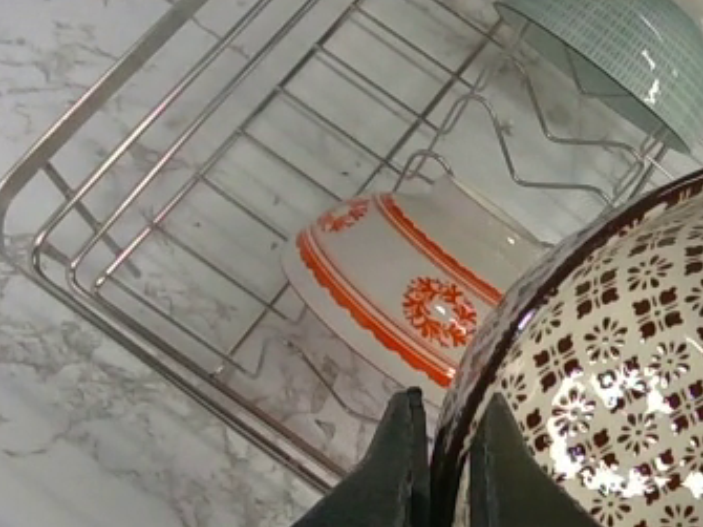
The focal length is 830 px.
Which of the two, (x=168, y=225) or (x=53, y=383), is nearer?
(x=53, y=383)

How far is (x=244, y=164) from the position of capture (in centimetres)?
41.7

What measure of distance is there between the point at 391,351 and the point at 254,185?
17.2 cm

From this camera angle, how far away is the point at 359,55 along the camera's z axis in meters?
0.442

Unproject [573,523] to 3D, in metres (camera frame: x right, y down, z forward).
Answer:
(0.023, 0.028, 0.084)

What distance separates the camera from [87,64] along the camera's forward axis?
425 mm

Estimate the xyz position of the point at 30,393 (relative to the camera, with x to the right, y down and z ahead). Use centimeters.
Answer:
(-13.8, 5.7, 37.6)

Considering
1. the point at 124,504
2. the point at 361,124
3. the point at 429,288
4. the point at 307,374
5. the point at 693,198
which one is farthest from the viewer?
the point at 361,124

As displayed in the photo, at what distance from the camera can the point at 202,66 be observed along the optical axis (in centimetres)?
42.5

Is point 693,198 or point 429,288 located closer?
point 693,198

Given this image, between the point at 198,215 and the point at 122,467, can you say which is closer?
the point at 122,467

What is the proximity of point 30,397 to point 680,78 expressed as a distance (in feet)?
1.007

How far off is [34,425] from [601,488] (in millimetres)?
285

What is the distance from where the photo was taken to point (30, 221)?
0.399 m

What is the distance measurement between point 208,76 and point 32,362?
0.161m

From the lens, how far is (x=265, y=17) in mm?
442

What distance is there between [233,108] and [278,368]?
133 mm

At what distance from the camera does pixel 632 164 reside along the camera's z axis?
44.1 cm

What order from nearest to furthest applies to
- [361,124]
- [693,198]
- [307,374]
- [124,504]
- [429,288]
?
[693,198]
[429,288]
[124,504]
[307,374]
[361,124]

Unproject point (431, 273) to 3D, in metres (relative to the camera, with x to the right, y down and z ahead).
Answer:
(0.027, 0.004, 0.274)

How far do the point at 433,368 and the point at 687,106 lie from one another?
16.0 centimetres

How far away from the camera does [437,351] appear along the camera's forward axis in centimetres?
26.8

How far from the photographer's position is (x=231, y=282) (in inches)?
15.66
